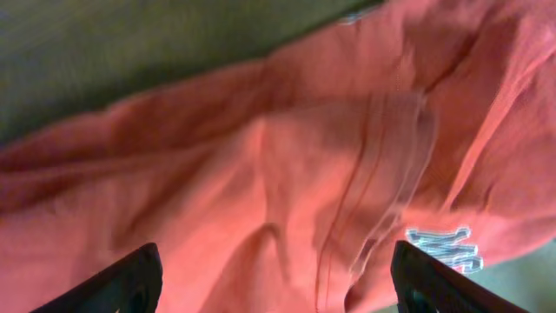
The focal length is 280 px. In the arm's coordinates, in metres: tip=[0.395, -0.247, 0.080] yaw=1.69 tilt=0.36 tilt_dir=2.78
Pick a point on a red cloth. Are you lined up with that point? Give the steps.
Red cloth: at (255, 166)
Spot straight below the gripper: (256, 199)
Offset right in the image ≈ -0.001 m
Offset up in the image ≈ 0.019 m
Image right, in the arm's axes = (cos(yaw), sin(yaw)) = (cos(1.69), sin(1.69)) = (-0.119, 0.993)
Image up, in the arm's axes = (-sin(yaw), cos(yaw)) = (-0.993, -0.119)
Move = offset right · image right + offset up · image up = -0.001 · (-0.119, 0.993) + 0.019 · (-0.993, -0.119) = (-0.019, -0.003) m
Goal = tip + move = (0.395, -0.247) + (-0.019, -0.003) = (0.376, -0.250) m
Length of the move = √((-0.019)² + (-0.003)²) = 0.019 m
Lined up (within 0.02 m)? 0.019 < 0.02, so yes
